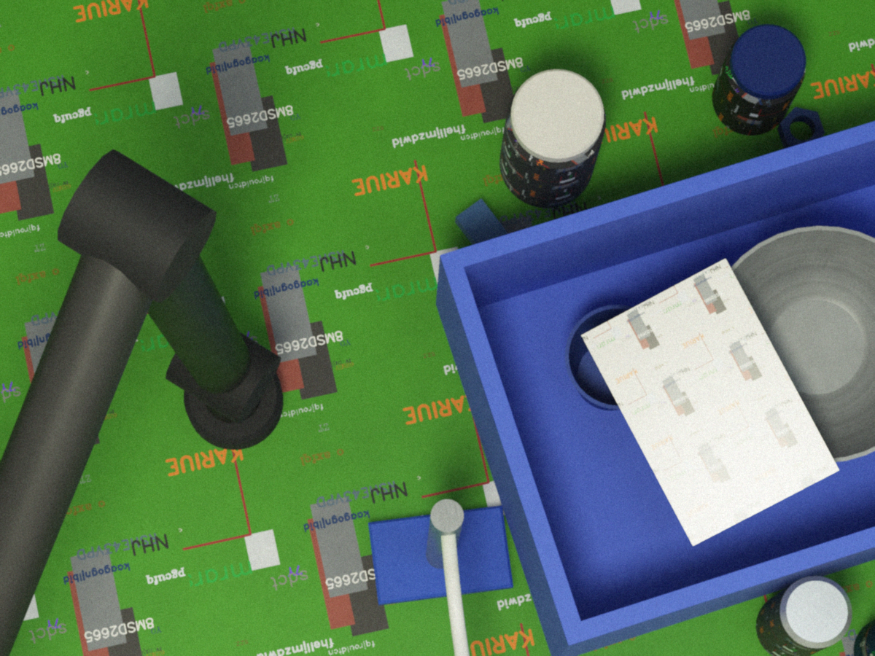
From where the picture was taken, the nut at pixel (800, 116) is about 2.1 m away.
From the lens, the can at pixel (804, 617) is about 1.9 m away.
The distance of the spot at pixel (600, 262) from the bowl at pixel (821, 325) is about 0.2 m.
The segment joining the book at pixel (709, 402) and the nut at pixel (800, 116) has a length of 0.3 m.
